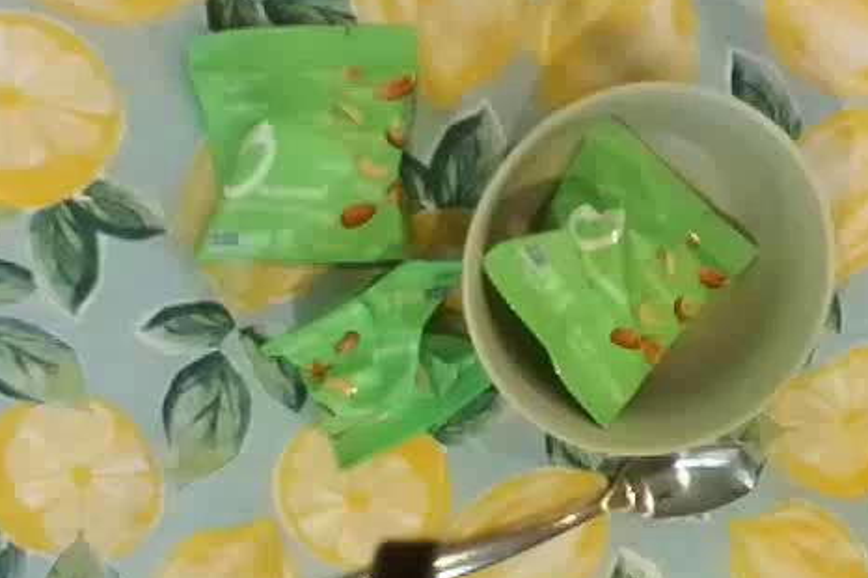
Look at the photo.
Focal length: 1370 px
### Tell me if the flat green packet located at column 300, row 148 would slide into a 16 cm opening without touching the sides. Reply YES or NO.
YES

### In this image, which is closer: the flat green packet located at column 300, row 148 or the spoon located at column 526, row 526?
the flat green packet

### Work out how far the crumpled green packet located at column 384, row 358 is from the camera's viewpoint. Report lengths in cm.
54.9 cm

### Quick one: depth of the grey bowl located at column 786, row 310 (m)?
0.557 m

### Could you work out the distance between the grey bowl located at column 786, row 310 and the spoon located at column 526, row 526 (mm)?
155 mm

